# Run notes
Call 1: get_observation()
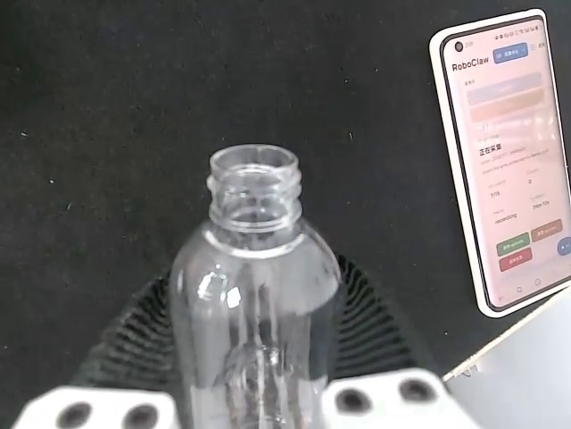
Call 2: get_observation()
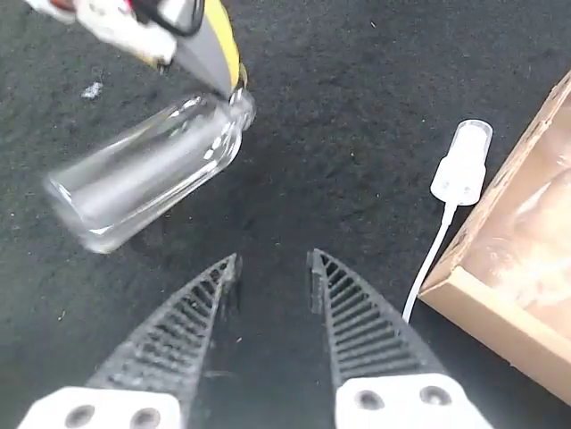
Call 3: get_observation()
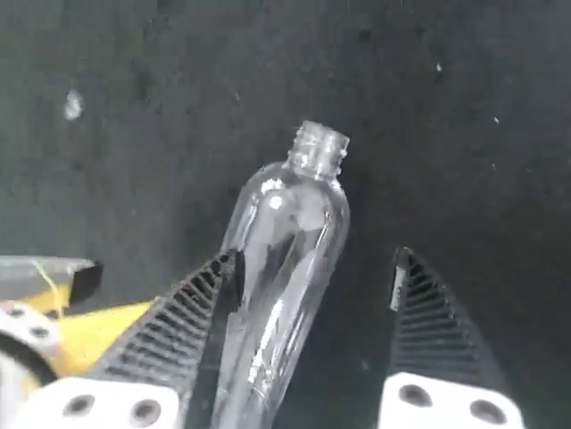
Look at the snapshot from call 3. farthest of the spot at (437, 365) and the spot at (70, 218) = the spot at (70, 218)
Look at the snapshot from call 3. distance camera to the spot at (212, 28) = 6.9in
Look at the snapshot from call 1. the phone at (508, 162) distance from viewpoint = 9.0in
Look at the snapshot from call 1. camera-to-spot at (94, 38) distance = 6.7in
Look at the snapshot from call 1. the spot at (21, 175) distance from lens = 6.6in
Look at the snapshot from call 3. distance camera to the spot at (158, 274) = 7.4in
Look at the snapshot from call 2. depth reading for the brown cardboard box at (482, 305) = 5.8in
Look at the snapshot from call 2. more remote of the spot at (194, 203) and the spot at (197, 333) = the spot at (194, 203)
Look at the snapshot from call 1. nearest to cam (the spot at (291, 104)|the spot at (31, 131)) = the spot at (31, 131)
